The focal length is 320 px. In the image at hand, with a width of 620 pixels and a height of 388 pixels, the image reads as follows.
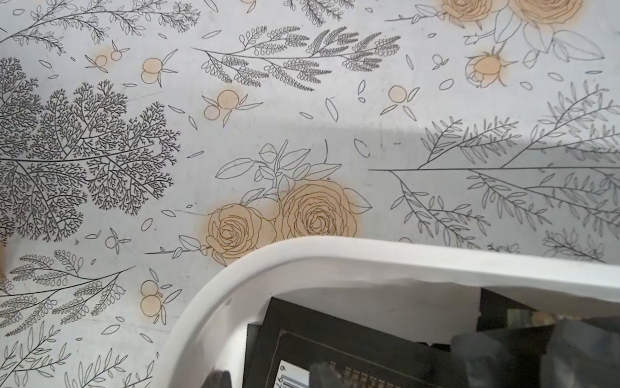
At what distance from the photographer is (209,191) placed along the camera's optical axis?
16.0 cm

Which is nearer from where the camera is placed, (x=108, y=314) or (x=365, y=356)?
(x=365, y=356)

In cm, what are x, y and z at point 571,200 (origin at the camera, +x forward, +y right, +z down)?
(17.4, 12.4, 0.3)

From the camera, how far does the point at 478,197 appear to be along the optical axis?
0.560 ft

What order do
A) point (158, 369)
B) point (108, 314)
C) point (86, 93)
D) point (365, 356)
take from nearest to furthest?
1. point (158, 369)
2. point (365, 356)
3. point (108, 314)
4. point (86, 93)

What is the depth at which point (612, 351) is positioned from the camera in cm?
11.3

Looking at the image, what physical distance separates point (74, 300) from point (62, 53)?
0.13 m

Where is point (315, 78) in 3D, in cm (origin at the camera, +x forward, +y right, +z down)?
(17.7, 0.2, -5.8)

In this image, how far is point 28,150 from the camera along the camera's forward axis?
0.16 meters

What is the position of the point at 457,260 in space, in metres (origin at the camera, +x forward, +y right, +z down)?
(0.097, 0.040, 0.018)

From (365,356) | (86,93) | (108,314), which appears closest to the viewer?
(365,356)

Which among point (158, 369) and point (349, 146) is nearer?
point (158, 369)

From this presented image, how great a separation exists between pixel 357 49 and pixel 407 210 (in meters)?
0.09

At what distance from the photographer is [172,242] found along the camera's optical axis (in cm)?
15.4

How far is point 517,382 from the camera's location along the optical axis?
11.2cm

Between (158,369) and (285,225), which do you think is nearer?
(158,369)

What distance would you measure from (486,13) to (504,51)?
0.02m

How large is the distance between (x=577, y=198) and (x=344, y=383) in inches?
5.59

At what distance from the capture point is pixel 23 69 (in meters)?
0.17

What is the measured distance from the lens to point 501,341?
0.12m

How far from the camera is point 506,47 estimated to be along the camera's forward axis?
0.19 m

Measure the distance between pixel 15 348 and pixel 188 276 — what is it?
9.1 cm

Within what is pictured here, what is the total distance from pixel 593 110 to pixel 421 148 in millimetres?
87
